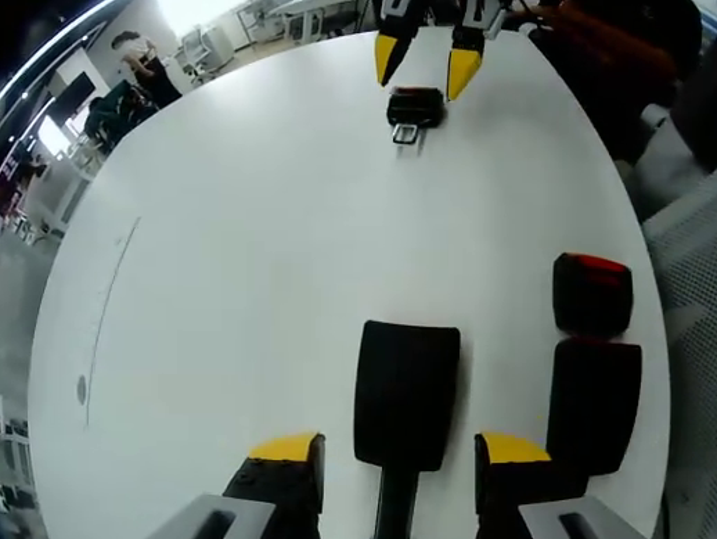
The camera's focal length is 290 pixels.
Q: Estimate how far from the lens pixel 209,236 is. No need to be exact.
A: About 0.25m
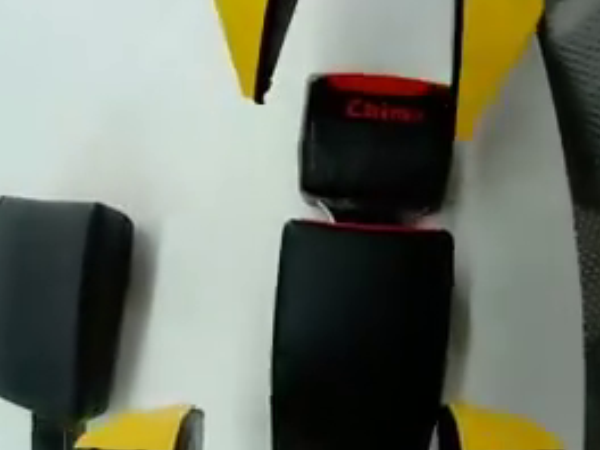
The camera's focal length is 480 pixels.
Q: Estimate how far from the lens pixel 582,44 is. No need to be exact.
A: About 0.17m
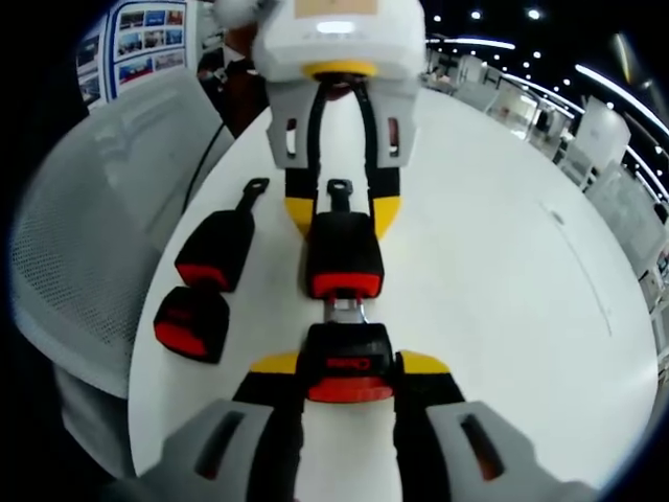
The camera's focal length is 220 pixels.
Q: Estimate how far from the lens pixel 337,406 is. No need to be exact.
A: About 0.11m
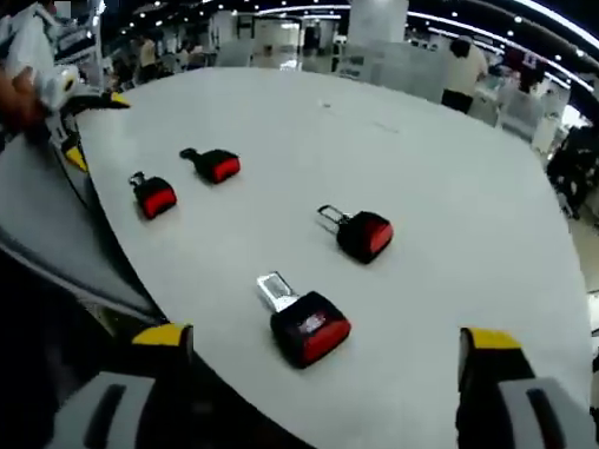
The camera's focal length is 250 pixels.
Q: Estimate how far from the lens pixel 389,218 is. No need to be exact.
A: About 0.31m
